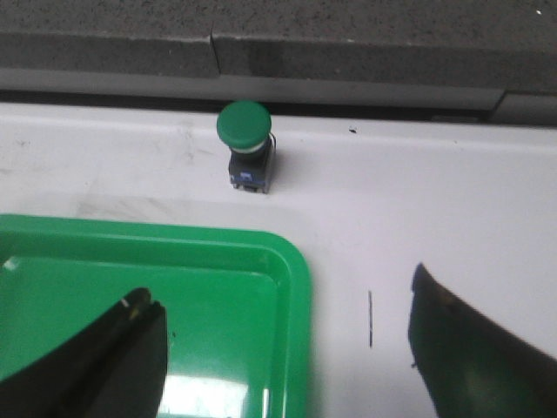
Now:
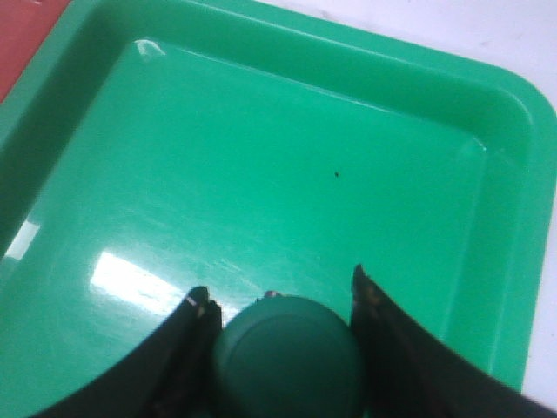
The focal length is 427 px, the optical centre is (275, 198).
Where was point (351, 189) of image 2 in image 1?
[186, 339]
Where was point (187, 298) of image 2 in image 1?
on the gripper
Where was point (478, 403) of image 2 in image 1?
on the gripper
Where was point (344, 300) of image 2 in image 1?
out of view
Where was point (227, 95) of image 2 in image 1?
[84, 287]
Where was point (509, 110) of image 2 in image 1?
[276, 258]
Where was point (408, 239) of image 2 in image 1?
[231, 368]
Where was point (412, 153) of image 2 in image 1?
[227, 298]
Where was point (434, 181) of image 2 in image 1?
[244, 316]
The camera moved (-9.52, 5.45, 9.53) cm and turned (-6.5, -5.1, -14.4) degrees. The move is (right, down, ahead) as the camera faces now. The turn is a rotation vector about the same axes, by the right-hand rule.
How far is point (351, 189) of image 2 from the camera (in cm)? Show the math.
Match in image 1: (186, 339)
Lens distortion: small
Corrected for the turn = (186, 339) rotated by (6.5, 5.1, 14.4) degrees = (202, 265)
Shift in x = 202 - 351 = -149 px
Pixels from centre = 202 - 275 = -73 px
Depth = (focal length * move right - pixels from centre * move ahead) / shift = (427 * (-9.52) - (-73) * 9.53) / (-149) = (-4065.04 - (-695.69)) / (-149) = -3369.35 / (-149) = 22.6 cm
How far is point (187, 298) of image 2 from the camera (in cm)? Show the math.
Match in image 1: it moves with the camera, so can't triangulate
Depth ≈ 10.4 cm
